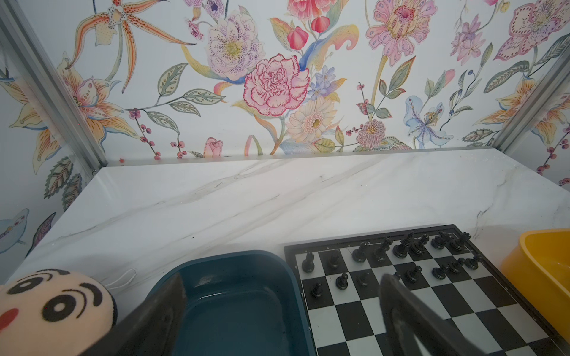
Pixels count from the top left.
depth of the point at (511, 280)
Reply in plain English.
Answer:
In camera coordinates, the point at (511, 280) has a depth of 11.6 in.
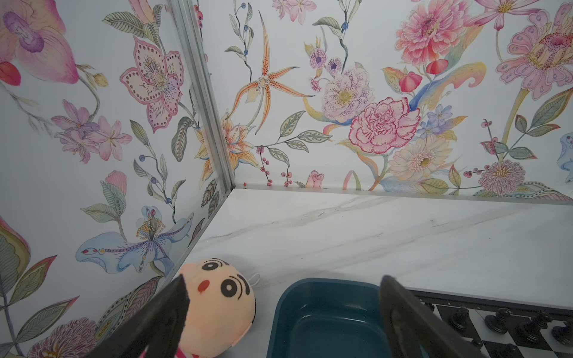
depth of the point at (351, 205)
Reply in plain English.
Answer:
In camera coordinates, the point at (351, 205) has a depth of 20.0 in.
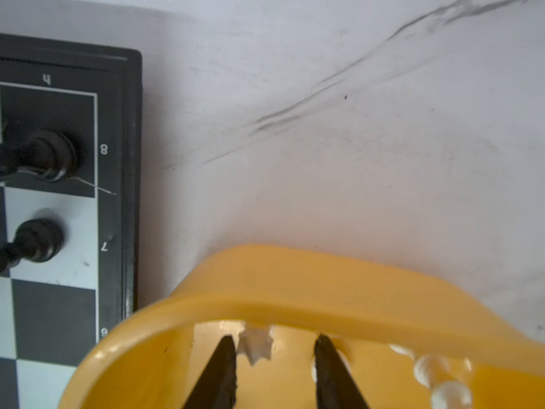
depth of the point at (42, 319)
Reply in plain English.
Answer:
In camera coordinates, the point at (42, 319) has a depth of 4.8 in.
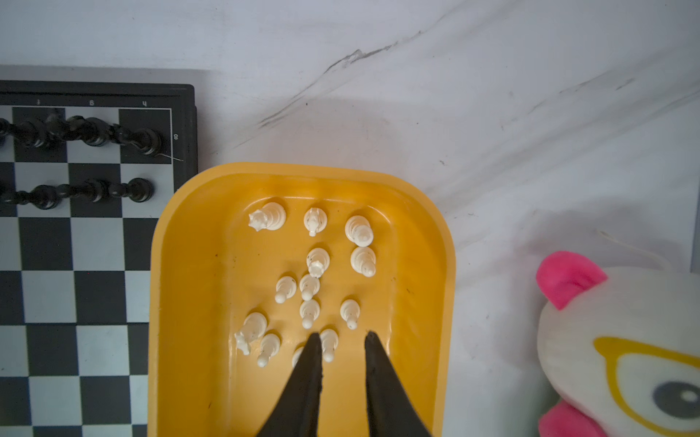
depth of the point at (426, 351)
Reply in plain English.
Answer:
In camera coordinates, the point at (426, 351) has a depth of 6.0 in.
